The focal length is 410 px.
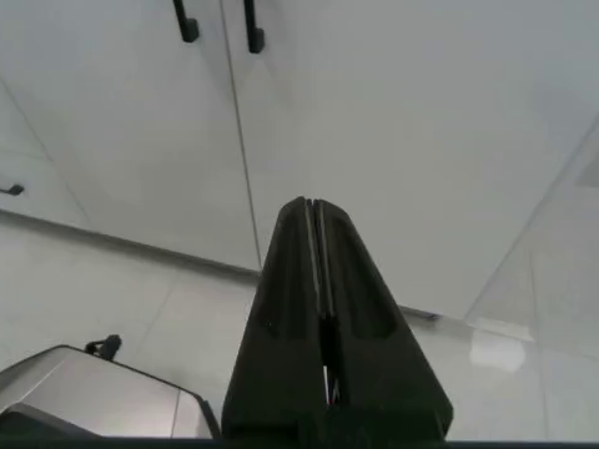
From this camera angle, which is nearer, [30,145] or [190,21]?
[190,21]

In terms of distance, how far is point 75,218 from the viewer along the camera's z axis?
35.67 inches

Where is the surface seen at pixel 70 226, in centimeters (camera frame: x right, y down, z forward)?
(-58.8, 0.5, 101.4)

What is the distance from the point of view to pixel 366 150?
0.553 meters

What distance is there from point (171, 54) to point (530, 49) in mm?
399

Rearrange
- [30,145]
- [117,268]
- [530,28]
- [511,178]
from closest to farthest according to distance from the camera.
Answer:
[530,28] < [511,178] < [30,145] < [117,268]

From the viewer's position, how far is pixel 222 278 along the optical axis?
919 millimetres

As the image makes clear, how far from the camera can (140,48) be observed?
1.639 ft

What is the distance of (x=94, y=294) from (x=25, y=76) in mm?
500

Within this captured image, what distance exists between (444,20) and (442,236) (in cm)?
34.5

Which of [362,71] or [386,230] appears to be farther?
[386,230]

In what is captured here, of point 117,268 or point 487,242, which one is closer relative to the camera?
point 487,242

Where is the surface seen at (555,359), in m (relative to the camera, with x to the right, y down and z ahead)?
(0.508, 0.269, 0.822)

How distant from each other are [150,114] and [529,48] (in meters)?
0.479

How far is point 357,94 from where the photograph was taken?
48.6cm

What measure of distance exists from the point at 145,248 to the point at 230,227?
0.321 metres

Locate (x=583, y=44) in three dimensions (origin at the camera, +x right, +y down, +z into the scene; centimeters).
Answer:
(26.4, -16.8, 38.5)

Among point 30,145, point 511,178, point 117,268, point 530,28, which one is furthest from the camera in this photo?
point 117,268

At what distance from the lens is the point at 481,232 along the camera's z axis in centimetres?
61.9

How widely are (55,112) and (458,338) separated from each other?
0.839 meters

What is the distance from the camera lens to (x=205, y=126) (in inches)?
22.87

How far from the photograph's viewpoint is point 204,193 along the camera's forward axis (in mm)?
706

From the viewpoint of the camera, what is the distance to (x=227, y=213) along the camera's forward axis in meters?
0.737
